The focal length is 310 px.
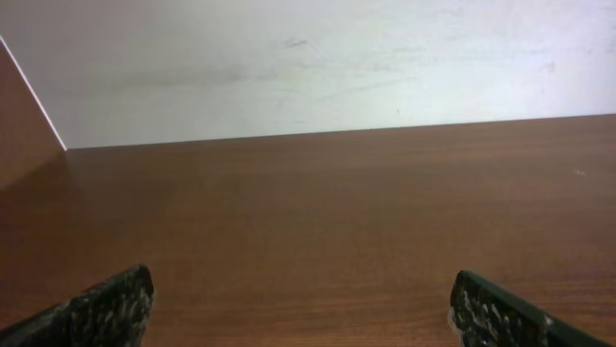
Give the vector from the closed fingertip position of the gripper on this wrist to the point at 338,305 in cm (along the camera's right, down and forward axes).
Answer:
(2.8, 8.5, 18.9)

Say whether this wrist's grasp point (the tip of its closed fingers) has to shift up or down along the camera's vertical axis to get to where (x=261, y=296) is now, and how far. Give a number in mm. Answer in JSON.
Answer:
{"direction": "down", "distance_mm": 84}

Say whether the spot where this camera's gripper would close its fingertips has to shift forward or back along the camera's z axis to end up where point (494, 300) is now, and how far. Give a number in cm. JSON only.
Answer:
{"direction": "back", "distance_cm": 1.9}

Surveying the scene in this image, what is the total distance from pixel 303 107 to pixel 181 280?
1.272 feet

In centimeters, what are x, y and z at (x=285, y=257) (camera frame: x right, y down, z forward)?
(-2.5, 9.1, 33.9)

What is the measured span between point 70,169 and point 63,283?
0.332m

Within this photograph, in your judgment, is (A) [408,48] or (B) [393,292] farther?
(A) [408,48]

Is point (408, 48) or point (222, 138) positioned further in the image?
point (222, 138)

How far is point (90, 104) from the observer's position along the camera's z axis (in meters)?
0.613

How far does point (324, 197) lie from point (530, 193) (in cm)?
26.7

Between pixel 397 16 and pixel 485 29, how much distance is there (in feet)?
0.501

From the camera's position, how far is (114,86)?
59.2cm

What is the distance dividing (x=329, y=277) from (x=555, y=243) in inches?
9.47

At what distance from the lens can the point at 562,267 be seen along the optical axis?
0.297 meters

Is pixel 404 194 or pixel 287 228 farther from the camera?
pixel 404 194

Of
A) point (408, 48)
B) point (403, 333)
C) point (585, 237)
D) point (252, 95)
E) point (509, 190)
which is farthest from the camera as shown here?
point (252, 95)

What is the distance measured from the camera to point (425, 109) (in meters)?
0.597

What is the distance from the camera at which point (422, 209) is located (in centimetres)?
39.2

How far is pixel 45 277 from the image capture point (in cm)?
34.4

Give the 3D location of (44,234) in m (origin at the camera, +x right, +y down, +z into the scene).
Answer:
(-0.350, 0.081, 0.411)

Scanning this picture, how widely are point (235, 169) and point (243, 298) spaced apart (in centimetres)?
26.6

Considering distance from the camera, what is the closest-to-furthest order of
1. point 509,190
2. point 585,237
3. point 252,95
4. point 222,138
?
point 585,237, point 509,190, point 252,95, point 222,138

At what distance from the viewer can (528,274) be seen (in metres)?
0.294

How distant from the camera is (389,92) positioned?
583 millimetres

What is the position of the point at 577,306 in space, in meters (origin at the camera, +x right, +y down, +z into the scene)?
(0.228, 0.112, 0.261)

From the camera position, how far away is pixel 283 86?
1.914ft

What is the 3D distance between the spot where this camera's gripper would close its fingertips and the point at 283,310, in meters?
0.210
